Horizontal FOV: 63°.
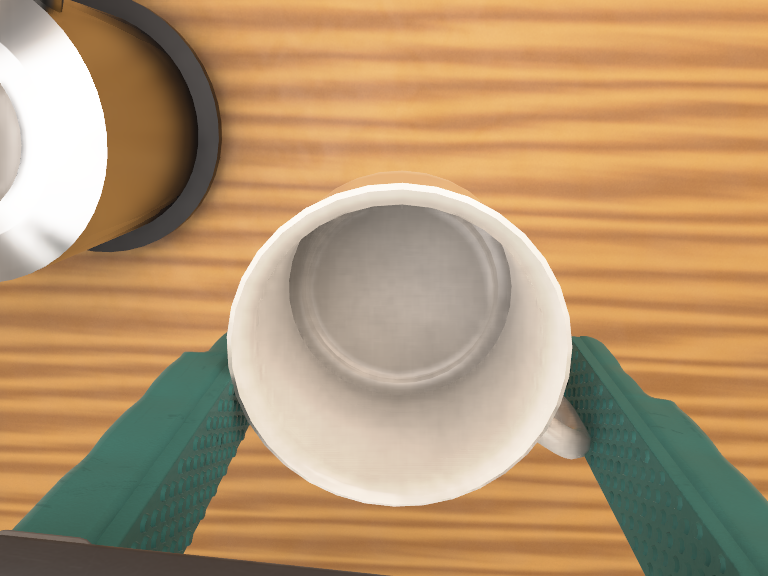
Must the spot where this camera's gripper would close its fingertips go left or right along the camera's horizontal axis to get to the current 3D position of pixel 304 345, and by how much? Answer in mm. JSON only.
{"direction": "left", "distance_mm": 37}

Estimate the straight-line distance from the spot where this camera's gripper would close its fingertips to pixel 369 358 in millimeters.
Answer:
17

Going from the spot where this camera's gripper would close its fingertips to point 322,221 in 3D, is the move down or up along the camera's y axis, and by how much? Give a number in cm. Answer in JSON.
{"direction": "up", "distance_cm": 3.7}

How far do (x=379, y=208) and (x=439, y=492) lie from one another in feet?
0.280

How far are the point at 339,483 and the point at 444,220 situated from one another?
0.084 metres

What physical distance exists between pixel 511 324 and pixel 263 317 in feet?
0.248

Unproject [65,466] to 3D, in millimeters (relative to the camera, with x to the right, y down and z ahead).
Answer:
(-334, 187, 660)

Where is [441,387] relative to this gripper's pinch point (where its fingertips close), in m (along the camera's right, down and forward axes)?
(0.007, 0.011, -0.001)

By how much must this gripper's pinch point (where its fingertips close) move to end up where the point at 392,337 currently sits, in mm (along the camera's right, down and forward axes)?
(-9, -6, -3)

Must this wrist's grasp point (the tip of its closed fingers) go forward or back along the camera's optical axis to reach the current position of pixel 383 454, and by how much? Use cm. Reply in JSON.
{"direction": "back", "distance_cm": 3.6}

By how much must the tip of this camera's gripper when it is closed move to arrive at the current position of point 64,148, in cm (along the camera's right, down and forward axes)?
(-20.1, -10.4, 16.5)

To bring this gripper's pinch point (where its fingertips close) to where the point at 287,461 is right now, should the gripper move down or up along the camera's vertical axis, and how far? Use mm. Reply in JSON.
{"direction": "down", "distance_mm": 20}

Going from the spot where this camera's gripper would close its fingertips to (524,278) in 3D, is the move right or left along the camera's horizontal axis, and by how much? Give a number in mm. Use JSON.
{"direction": "right", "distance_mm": 24}

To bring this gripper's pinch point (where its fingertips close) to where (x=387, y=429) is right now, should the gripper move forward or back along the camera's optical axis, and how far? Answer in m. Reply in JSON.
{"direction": "back", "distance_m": 0.023}

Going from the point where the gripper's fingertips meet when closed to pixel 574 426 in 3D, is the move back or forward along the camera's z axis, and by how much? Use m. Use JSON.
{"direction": "back", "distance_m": 0.036}

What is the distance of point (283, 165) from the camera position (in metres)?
0.571

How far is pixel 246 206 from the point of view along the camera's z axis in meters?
0.582

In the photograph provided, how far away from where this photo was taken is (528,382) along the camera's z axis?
0.522 ft

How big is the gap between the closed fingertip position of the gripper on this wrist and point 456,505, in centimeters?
50.0

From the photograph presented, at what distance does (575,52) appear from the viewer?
538 mm
